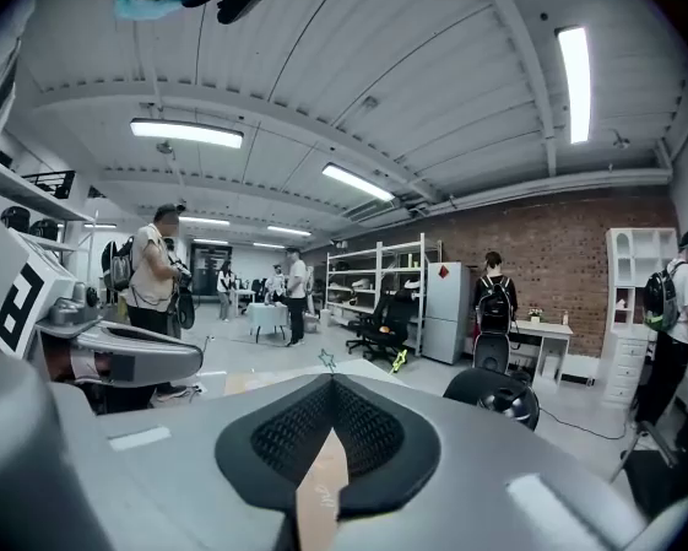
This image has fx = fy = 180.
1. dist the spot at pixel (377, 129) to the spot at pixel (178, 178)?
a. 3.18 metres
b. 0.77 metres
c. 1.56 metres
a
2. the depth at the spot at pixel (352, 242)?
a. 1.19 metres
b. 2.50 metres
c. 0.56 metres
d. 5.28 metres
d
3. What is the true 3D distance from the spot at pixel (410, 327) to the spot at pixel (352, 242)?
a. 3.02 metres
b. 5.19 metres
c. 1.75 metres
a
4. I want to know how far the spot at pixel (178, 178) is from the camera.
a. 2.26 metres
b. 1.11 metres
a
